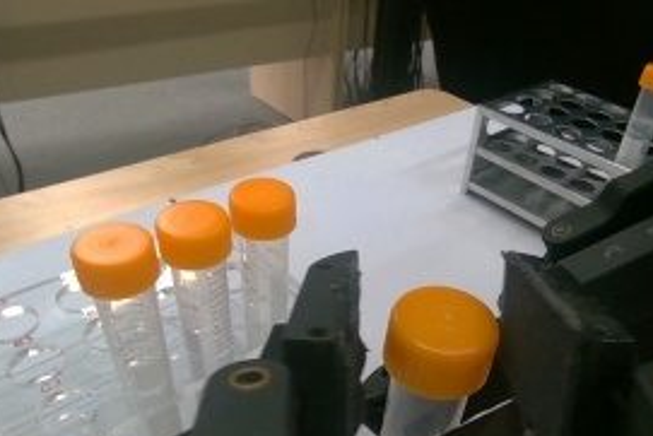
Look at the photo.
- Would a hand coming straight in from the right edge of the frame pass the orange cap at <444, 328>'s horizontal position before reaching the orange-capped tube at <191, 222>'s?
[A] yes
[B] no
- [A] yes
- Suppose the image were accidentally flipped horizontally. Would the orange cap at <444, 328> then show up to the right or left of the orange-capped tube?
[A] left
[B] right
- [A] left
- If the arm drove the camera straight at either of the orange-capped tube or the orange cap at <444, 328> at the same speed, which would leave less time to stop before impact?
[A] the orange-capped tube
[B] the orange cap
- [B] the orange cap
